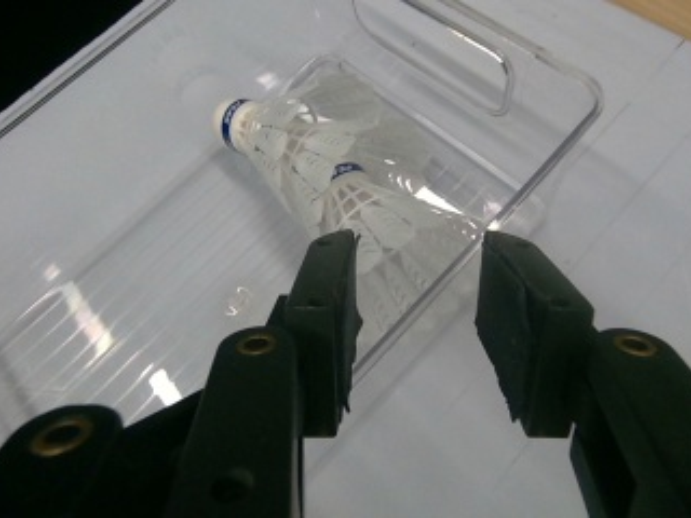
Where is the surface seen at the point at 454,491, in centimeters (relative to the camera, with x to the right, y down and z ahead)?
(4.1, 8.8, 17.4)

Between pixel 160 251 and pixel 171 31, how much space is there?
15.0 centimetres

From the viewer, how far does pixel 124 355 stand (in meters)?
0.22

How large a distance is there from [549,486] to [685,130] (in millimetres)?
172

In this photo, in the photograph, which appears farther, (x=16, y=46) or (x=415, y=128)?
(x=16, y=46)

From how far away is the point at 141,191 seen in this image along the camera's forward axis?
25.5cm

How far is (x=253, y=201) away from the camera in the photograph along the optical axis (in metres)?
0.24

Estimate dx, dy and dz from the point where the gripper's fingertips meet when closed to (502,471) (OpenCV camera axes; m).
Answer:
(0.042, 0.074, 0.061)

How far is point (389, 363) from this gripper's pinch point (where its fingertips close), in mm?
92

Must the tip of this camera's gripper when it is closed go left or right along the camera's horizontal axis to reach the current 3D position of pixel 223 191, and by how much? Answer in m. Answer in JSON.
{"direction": "left", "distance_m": 0.079}

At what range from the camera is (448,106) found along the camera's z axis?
9.36 inches

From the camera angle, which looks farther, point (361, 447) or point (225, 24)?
point (225, 24)

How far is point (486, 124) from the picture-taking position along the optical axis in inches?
9.04

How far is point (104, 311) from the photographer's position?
23.1 cm

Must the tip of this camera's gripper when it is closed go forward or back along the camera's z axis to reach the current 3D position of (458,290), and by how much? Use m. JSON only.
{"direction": "forward", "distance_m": 0.090}

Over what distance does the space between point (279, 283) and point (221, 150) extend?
0.09 metres

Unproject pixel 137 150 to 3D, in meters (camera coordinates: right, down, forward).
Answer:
(-0.114, -0.060, 0.266)

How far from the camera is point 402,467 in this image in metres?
0.18

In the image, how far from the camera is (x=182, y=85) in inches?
10.96

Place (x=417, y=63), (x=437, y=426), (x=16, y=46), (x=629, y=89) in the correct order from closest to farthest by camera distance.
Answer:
(x=437, y=426) → (x=629, y=89) → (x=417, y=63) → (x=16, y=46)

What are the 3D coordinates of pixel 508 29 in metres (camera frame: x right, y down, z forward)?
(0.088, -0.124, 0.245)

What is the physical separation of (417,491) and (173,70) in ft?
0.86

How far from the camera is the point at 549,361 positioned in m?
0.07

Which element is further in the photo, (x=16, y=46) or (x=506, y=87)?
(x=16, y=46)

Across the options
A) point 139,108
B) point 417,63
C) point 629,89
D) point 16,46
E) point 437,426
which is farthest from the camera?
point 16,46

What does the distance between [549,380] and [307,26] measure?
26.3 centimetres

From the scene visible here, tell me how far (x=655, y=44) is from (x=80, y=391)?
1.069 feet
